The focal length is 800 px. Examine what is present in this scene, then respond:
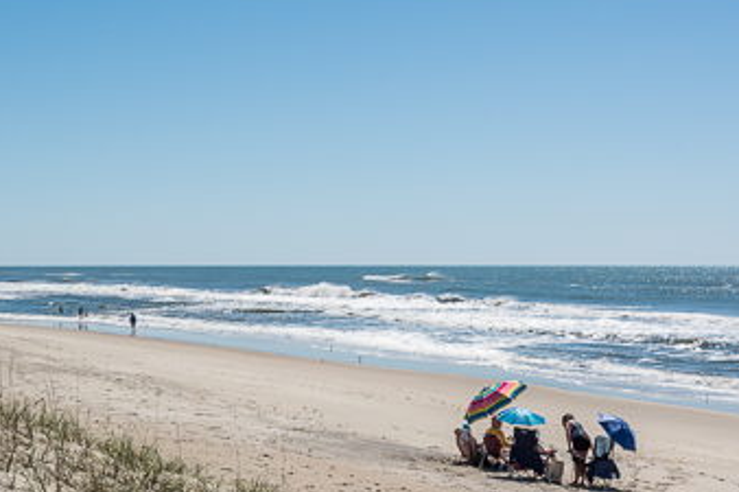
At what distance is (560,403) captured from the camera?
24.7 metres

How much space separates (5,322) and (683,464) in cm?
3963

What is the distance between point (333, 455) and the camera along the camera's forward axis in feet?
47.5

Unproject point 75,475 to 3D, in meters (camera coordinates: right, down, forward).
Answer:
(-3.00, 2.35, 7.64)

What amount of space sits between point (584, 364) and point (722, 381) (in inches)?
203

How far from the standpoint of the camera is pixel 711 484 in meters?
15.5

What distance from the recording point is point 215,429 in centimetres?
1542

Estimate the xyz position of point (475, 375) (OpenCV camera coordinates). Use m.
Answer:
(3.71, 4.91, 30.95)

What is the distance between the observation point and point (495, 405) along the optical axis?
15.9 m

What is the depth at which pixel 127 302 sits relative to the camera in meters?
72.7

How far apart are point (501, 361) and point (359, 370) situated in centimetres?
798

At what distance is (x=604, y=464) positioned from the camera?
14.5 metres

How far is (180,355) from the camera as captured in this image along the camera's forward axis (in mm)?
32370

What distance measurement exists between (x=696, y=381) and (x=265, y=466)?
23.7m

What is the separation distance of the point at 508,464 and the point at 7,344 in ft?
73.9

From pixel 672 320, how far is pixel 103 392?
4792 cm

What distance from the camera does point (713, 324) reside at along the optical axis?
5574cm

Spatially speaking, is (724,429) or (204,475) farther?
(724,429)

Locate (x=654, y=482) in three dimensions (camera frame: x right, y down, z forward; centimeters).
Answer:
(491, 427, 1527)
